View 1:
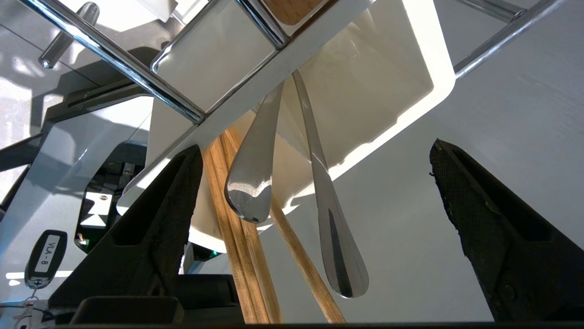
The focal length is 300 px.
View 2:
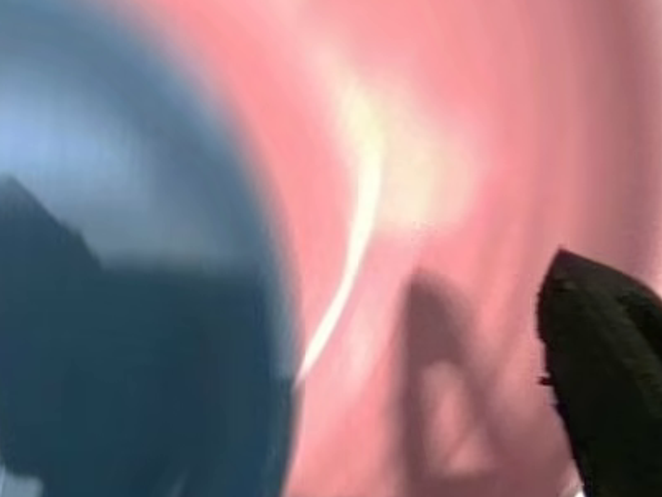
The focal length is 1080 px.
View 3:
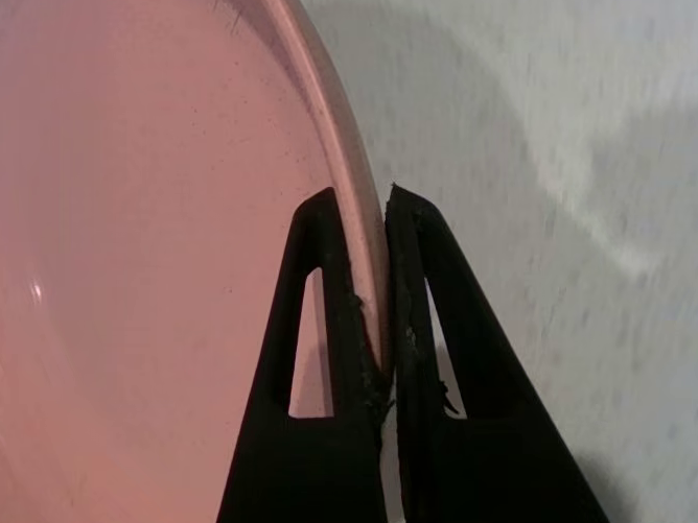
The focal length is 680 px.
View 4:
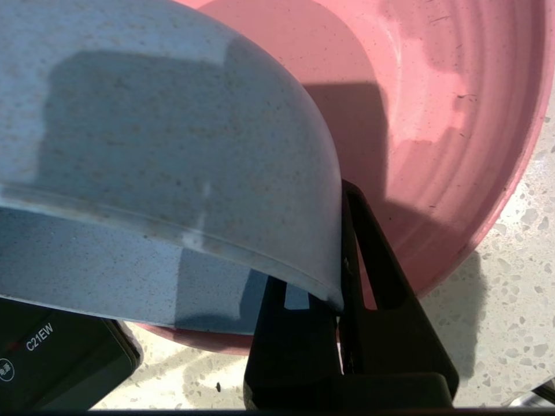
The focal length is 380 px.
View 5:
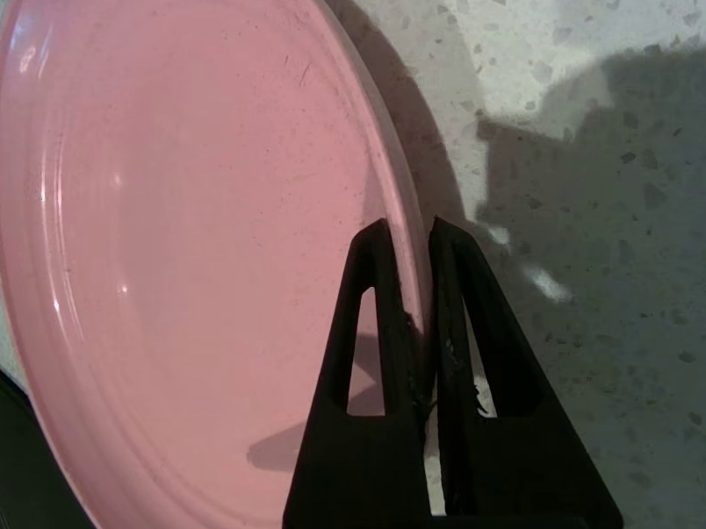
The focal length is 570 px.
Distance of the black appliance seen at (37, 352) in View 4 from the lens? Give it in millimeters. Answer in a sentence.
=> In camera coordinates, the black appliance seen at (37, 352) in View 4 has a depth of 199 millimeters.
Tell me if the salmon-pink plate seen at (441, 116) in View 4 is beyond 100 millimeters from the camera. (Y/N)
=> Y
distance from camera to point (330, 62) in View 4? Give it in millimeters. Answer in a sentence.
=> The depth of point (330, 62) in View 4 is 145 millimeters.
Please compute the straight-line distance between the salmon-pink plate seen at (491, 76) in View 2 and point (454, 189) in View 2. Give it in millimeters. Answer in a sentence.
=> Between the salmon-pink plate seen at (491, 76) in View 2 and point (454, 189) in View 2, the distance is 20 millimeters.
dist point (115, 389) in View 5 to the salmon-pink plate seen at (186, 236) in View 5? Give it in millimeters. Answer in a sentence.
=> From point (115, 389) in View 5 to the salmon-pink plate seen at (186, 236) in View 5 it is 80 millimeters.
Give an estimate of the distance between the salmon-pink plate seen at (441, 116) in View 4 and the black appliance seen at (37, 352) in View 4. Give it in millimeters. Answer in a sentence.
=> In the real scene, the salmon-pink plate seen at (441, 116) in View 4 and the black appliance seen at (37, 352) in View 4 are separated by 224 millimeters, point to point.
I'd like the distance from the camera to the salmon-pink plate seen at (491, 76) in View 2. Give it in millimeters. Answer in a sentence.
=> Along the camera's viewing axis, the salmon-pink plate seen at (491, 76) in View 2 is 195 millimeters out.
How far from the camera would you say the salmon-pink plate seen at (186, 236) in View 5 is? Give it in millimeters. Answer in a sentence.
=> From the lens, the salmon-pink plate seen at (186, 236) in View 5 is about 194 millimeters away.
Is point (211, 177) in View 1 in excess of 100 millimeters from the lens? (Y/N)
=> Y
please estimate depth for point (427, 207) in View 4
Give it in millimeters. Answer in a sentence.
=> Measured from the camera, point (427, 207) in View 4 is 135 millimeters away.
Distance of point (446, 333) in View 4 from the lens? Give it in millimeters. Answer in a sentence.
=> The image puts point (446, 333) in View 4 at a depth of 141 millimeters.
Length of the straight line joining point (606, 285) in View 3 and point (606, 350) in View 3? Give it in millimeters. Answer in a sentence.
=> The distance separating point (606, 285) in View 3 and point (606, 350) in View 3 is roughly 21 millimeters.
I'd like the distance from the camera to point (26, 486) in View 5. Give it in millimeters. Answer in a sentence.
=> From the look of it, point (26, 486) in View 5 is 308 millimeters from the camera.
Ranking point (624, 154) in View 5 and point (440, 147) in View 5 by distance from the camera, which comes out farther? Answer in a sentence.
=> Of point (624, 154) in View 5 and point (440, 147) in View 5, the camera is farther from point (440, 147) in View 5.
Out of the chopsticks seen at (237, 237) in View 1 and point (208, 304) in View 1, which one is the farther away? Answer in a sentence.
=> Of the pair the chopsticks seen at (237, 237) in View 1 and point (208, 304) in View 1, the one farther out is point (208, 304) in View 1.
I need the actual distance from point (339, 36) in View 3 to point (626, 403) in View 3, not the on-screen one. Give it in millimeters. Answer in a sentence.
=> Point (339, 36) in View 3 and point (626, 403) in View 3 are 199 millimeters apart.
